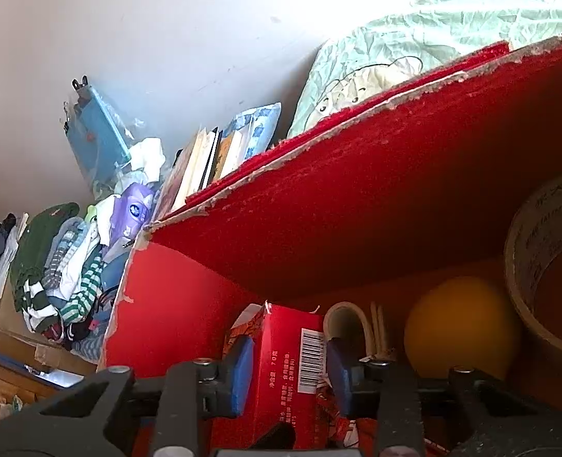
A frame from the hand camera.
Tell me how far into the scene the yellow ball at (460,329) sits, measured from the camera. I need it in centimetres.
14.7 cm
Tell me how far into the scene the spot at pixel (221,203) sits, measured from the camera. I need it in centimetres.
20.3 cm
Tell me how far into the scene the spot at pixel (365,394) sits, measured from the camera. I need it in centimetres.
8.8 cm
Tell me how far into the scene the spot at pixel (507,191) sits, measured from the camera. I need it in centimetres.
15.3 cm
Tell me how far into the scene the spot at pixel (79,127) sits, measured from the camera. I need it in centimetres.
78.2 cm
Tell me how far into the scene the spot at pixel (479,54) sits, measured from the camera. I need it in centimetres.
11.1 cm
